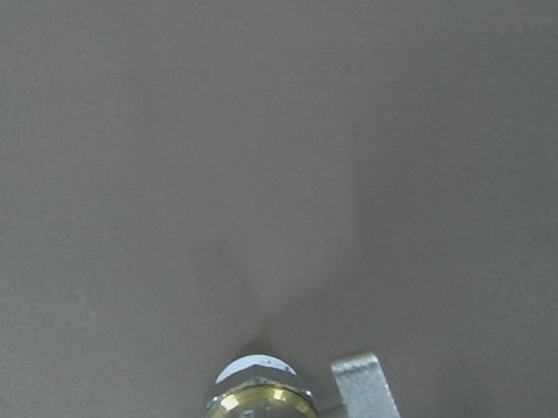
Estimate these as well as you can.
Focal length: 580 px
(1) How far away from the viewer does the valve at column 263, row 417 sit (cm)?
Solution: 17.1cm.
(2) what is distance of pixel column 161, row 30 to the camera
Report lengths in cm.
Solution: About 20.7cm.
(3) Range to pixel column 414, row 5 (cm)?
Solution: Maybe 21.3cm.
(4) Distance of pixel column 14, row 85 relative to the valve at column 263, row 417 (cm)?
Solution: I get 14.6cm.
(5) What's the depth of pixel column 419, row 366 in this frame (cm)?
Solution: Around 22.9cm.
